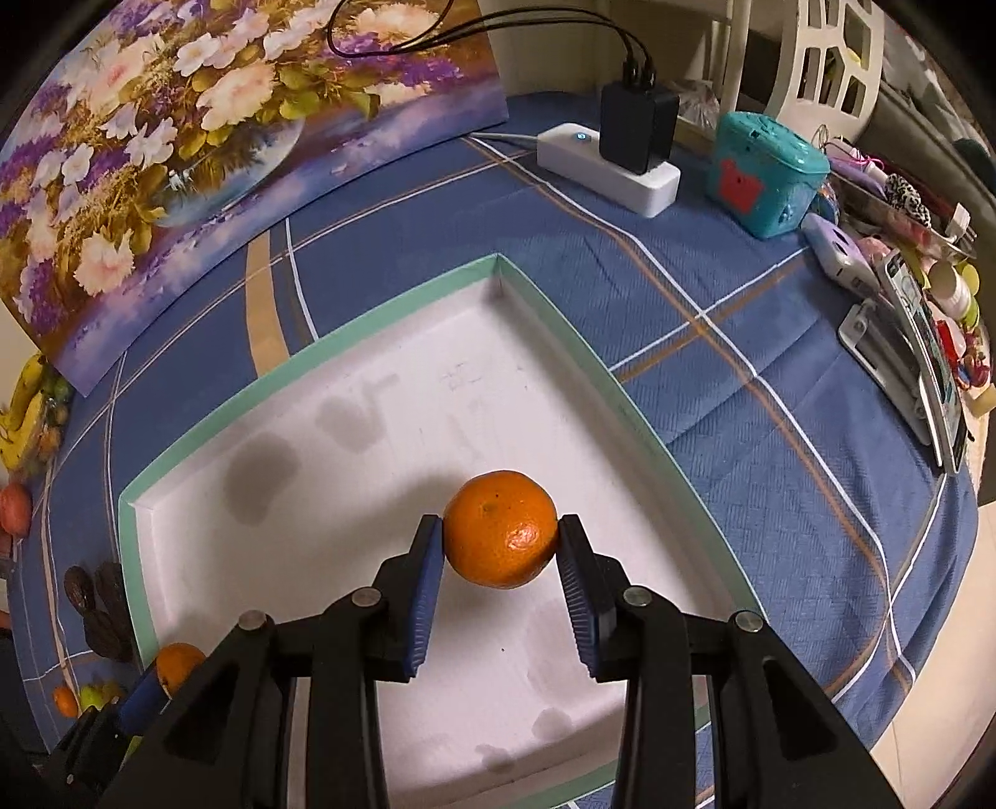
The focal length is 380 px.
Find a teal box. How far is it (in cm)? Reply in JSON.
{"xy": [769, 174], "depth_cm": 16.8}
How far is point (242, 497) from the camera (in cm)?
17.7
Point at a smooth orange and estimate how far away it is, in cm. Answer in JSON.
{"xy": [499, 529], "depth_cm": 10.5}
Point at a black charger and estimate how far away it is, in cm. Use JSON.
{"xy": [615, 158], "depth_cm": 21.4}
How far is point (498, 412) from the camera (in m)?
0.18
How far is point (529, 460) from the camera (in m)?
0.17
